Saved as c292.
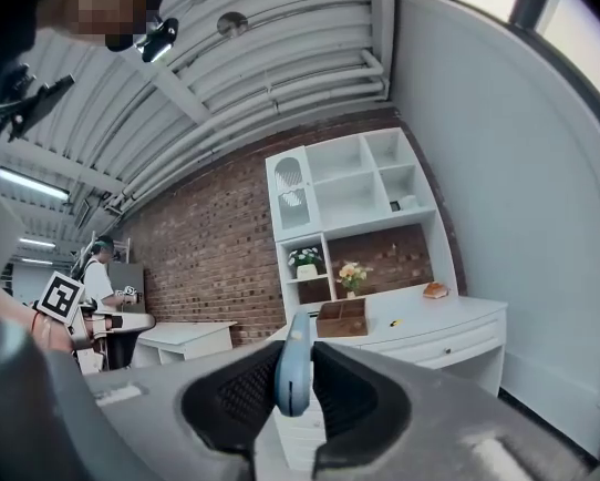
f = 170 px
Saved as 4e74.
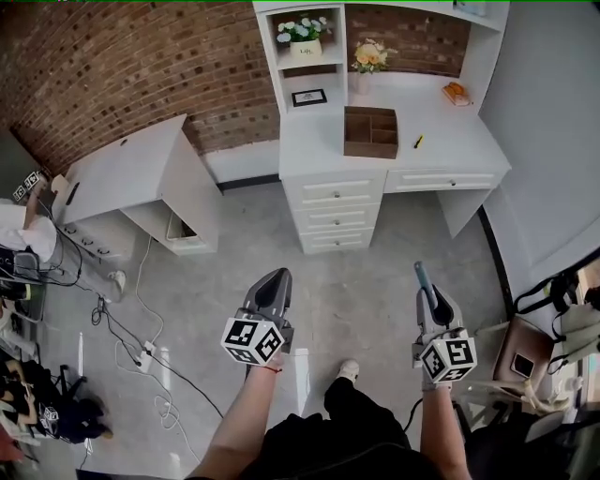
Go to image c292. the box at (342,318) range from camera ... 0.6 m
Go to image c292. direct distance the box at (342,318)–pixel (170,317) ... 2.0 m
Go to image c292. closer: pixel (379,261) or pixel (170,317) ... pixel (379,261)
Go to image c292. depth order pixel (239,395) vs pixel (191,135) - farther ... pixel (191,135)
